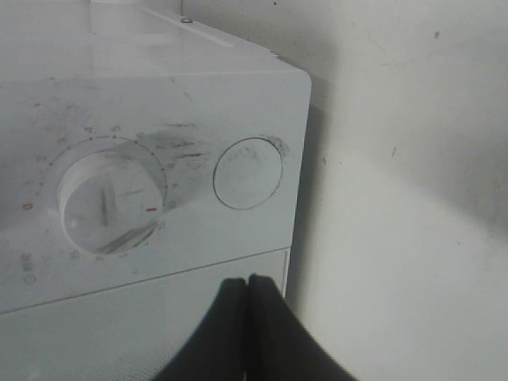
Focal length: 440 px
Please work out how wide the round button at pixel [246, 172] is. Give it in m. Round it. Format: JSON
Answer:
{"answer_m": 0.04}
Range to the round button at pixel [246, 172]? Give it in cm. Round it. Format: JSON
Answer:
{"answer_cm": 20}
